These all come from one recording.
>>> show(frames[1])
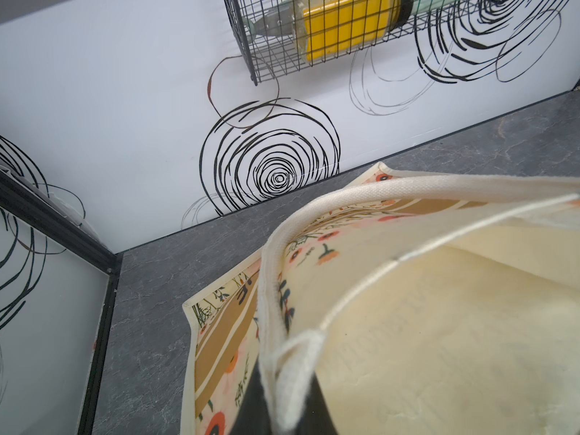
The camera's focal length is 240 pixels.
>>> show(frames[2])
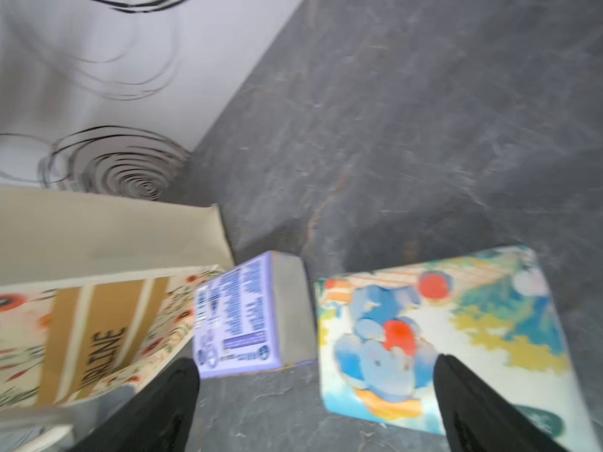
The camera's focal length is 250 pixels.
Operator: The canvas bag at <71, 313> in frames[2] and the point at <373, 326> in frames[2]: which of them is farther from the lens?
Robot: canvas bag at <71, 313> in frames[2]
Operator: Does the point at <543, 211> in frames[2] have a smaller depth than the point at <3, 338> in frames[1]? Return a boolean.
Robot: true
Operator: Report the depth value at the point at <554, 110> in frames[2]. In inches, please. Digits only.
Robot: 6.3
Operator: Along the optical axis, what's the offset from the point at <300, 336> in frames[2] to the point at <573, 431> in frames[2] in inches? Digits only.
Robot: -5.6
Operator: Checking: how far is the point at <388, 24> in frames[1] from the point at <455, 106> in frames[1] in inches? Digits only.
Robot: 17.2
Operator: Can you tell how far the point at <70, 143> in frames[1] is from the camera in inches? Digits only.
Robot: 15.8
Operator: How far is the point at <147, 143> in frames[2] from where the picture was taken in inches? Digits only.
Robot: 20.8
